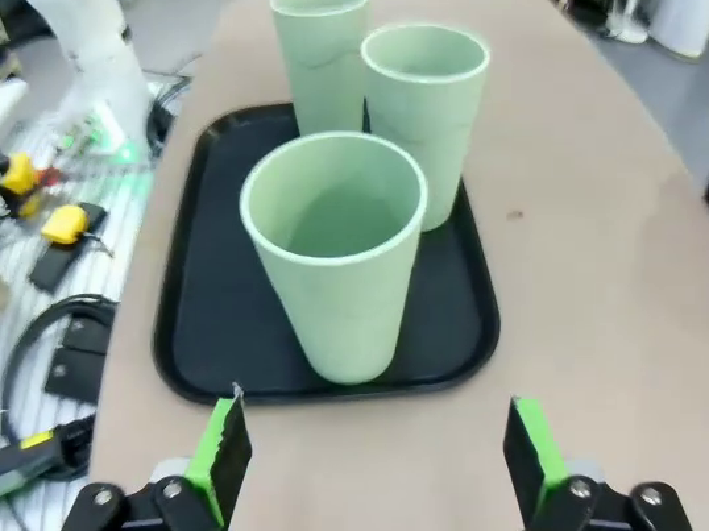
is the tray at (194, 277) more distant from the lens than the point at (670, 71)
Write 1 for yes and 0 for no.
0
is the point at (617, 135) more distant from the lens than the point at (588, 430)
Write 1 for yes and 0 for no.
1
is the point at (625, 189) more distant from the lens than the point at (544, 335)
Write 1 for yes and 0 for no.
1
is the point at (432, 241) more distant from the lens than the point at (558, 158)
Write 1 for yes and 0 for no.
0
